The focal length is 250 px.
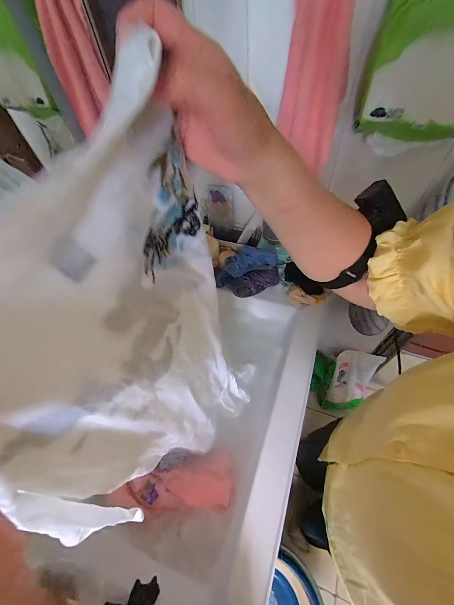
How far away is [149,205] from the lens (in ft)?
0.635

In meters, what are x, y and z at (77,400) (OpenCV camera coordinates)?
(-0.106, 0.069, 0.178)

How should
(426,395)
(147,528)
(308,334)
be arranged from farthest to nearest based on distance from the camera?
(308,334)
(147,528)
(426,395)

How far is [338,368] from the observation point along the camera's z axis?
3.732 feet

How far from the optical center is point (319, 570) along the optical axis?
0.920 meters

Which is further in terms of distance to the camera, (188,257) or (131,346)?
(188,257)

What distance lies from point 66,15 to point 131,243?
622 mm

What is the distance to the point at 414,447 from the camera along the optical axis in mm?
209

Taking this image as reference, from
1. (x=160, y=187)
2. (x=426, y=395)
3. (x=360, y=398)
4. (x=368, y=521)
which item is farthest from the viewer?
(x=360, y=398)

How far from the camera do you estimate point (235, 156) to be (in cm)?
20.2

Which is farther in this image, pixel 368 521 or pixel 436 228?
pixel 368 521

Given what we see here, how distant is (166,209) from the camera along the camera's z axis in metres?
0.215

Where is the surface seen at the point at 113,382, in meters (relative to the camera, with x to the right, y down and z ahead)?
(-0.091, 0.065, 0.203)

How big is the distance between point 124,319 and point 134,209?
82mm

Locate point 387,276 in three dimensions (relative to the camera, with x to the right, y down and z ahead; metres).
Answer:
(0.174, -0.028, 0.273)

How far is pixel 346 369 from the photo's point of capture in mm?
1131

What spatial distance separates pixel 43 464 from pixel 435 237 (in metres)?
0.377

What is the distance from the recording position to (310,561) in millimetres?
938

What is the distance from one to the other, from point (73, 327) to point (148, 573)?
1.723ft

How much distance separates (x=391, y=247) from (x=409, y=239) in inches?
0.70

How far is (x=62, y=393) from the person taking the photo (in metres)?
0.167

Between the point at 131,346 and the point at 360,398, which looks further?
the point at 360,398

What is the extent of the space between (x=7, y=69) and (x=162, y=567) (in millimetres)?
1080
